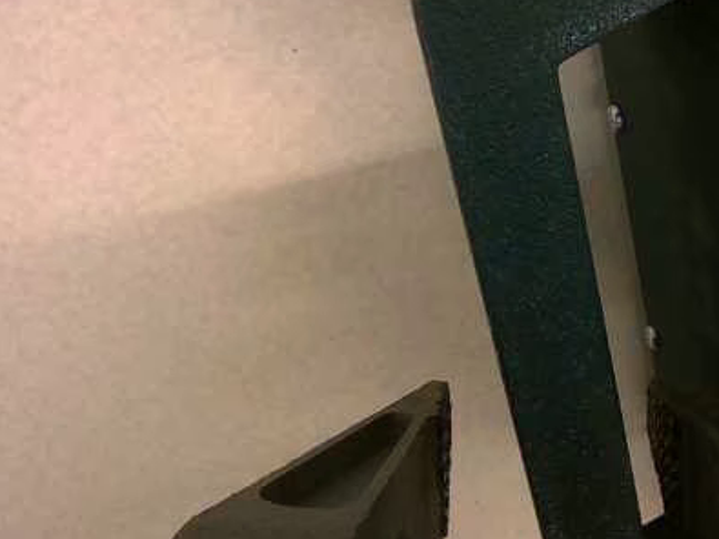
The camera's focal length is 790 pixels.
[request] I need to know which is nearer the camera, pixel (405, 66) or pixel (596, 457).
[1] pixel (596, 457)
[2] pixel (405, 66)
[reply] [1] pixel (596, 457)
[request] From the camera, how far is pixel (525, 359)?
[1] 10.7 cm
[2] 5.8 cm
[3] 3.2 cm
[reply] [1] 10.7 cm
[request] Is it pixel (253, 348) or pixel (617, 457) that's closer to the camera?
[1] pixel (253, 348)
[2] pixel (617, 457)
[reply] [2] pixel (617, 457)
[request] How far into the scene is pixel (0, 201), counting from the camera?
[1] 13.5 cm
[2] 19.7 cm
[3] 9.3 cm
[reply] [2] 19.7 cm
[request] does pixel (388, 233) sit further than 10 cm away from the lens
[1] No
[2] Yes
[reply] [2] Yes
